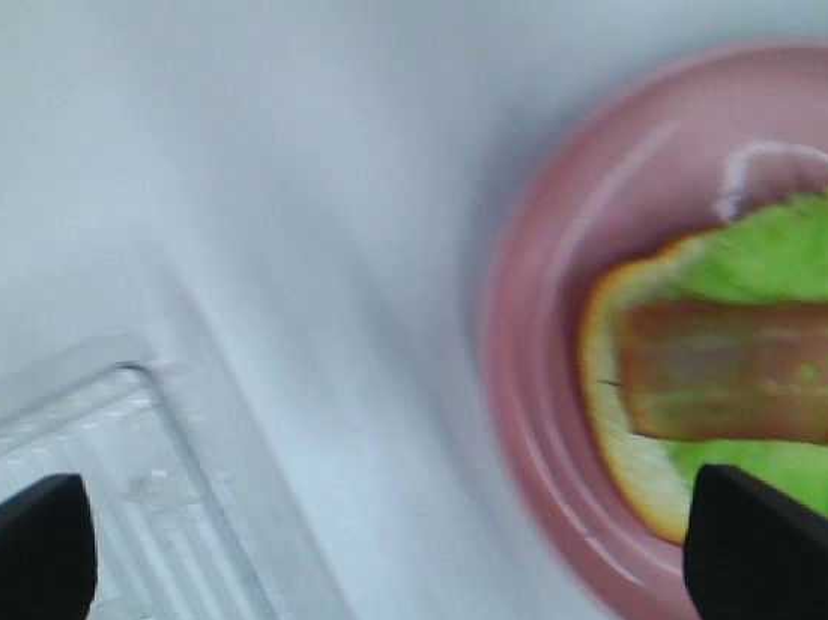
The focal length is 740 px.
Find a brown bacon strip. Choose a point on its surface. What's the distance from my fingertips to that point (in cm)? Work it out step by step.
Where the fingertips would meet: pixel (389, 522), depth ≈ 12.1 cm
Brown bacon strip: pixel (708, 368), depth ≈ 23.5 cm
Ahead = object depth - fingertip depth = 23.5 - 12.1 = 11.4 cm
Right of the fingertips ≈ 10.1 cm
Down from the fingertips ≈ -1.9 cm
Distance = √(ahead² + right² + down²) = √(11.4² + 10.1² + (-1.9)²) = 15.3 cm
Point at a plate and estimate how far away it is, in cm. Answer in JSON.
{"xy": [741, 126], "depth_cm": 25.3}
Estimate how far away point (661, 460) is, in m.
0.245
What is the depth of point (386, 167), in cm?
27.0
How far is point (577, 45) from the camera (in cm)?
26.4
